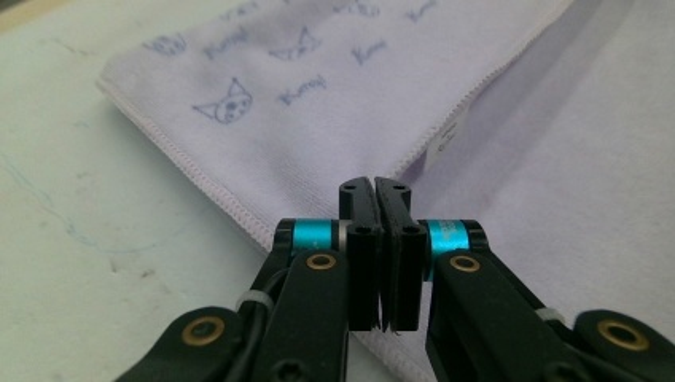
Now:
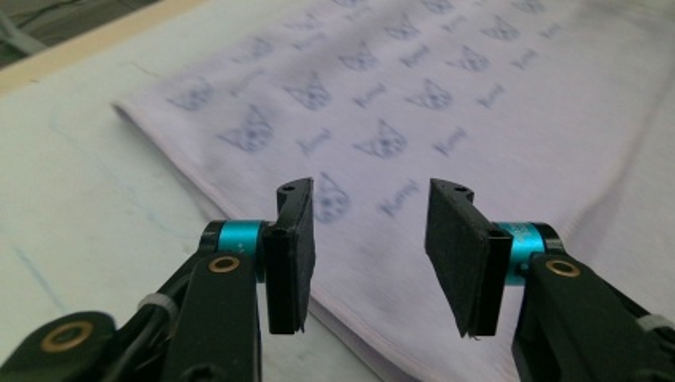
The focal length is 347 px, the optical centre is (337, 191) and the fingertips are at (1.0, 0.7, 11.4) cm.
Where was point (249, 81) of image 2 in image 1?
[229, 43]
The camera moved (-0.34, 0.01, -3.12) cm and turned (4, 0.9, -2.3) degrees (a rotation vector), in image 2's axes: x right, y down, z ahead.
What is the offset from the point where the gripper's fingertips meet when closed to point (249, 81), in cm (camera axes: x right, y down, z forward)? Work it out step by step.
Match in image 1: (229, 43)
Lens distortion: small
With the camera's turn undone = (229, 43) rotated by (-4, -0.9, 2.3) degrees = (231, 66)
Parallax in x = 231 - 249 = -18 px
Pixels from centre = 231 - 337 = -106 px
Depth = (focal length × move right - pixels from centre × move ahead) / parallax = (347 × (-0.34) - (-106) × (-3.12)) / (-18) = (-117.98 - 330.72) / (-18) = -448.7 / (-18) = 24.9 cm
Right of the camera = (x - centre x) × depth / focal length = (249 - 337) × 24.9 / 347 = -6.3 cm
Down from the camera = (y - centre y) × depth / focal length = (81 - 191) × 24.9 / 347 = -7.9 cm
From the fingertips = (right, down, depth) - fingertips = (-6.3, -7.9, 24.9) - (1.0, 0.7, 11.4) = (-7.3, -8.6, 13.5) cm
If I closed now, would that point be between the fingertips? no
